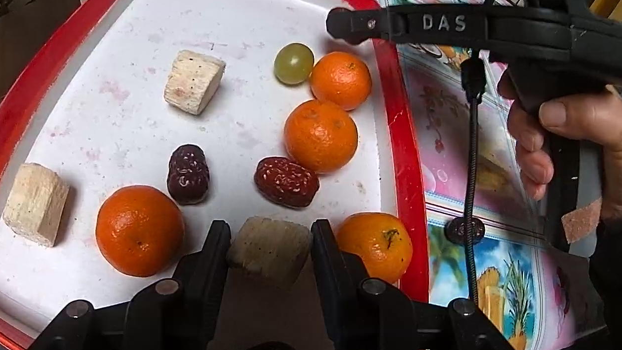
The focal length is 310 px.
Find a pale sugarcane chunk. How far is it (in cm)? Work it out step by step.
Position in the image: (269, 250)
Opposite edges: (236, 236), (305, 262)
Size in the image = √((305 − 236)² + (262 − 236)²) = 74 px
Actual size ≈ 2.7 cm
Depth = focal length × actual size ÷ size in the image = 310 × 2.7 ÷ 74 = 11.3 cm
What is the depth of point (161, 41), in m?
0.18
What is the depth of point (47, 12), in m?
0.58
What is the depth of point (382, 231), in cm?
11.5
